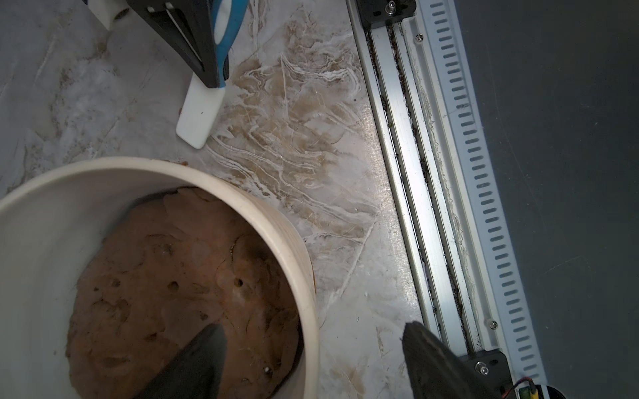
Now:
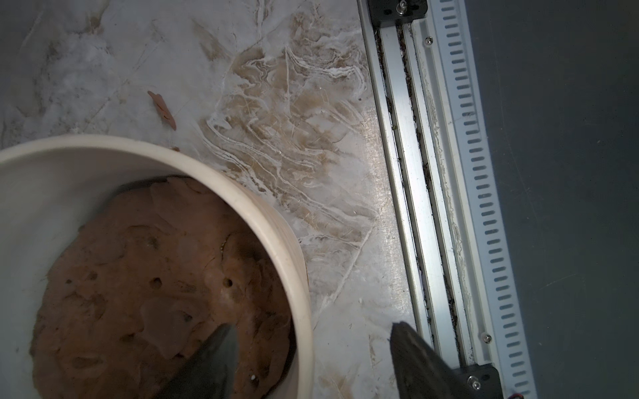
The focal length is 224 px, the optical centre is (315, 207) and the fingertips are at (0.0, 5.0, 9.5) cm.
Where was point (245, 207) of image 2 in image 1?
[250, 212]
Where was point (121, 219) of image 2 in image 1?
[139, 230]
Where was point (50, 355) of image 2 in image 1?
[83, 357]
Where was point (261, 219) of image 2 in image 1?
[265, 221]
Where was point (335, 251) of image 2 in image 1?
[339, 248]
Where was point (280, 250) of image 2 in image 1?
[283, 248]
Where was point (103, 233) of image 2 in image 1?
[124, 243]
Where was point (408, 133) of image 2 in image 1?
[404, 130]
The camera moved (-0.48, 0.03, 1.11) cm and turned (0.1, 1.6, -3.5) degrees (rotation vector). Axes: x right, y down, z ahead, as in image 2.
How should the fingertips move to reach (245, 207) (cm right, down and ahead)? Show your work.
In image 1: (250, 212)
Lens distortion: small
Corrected for the turn = (250, 212) rotated by (-0.1, -1.6, 3.5) degrees = (243, 208)
Shift in x = 243 - 245 = -2 px, too small to triangulate
Estimated depth ≈ 10.6 cm
Right of the camera = (x - centre x) · depth / focal length = (245 - 315) · 10.6 / 224 = -3.3 cm
Down from the camera = (y - centre y) · depth / focal length = (207 - 207) · 10.6 / 224 = 0.0 cm
Offset = (right, down, depth) - fingertips = (-3.3, 0.0, 10.6) - (0.0, 5.0, 9.5) = (-3.3, -5.0, 1.1) cm
Is that point where the fingertips would close? no
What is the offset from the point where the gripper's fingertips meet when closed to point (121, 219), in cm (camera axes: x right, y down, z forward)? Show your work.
In image 1: (139, 230)
Lens distortion: small
Corrected for the turn = (139, 230) rotated by (-0.1, -1.6, 3.5) degrees = (128, 220)
Shift in x = 128 - 121 = 7 px, too small to triangulate
Estimated depth ≈ 16.1 cm
Right of the camera = (x - centre x) · depth / focal length = (121 - 315) · 16.1 / 224 = -13.9 cm
Down from the camera = (y - centre y) · depth / focal length = (219 - 207) · 16.1 / 224 = 0.9 cm
Offset = (right, down, depth) - fingertips = (-13.9, 0.9, 16.1) - (0.0, 5.0, 9.5) = (-13.9, -4.1, 6.6) cm
Is that point where the fingertips would close? no
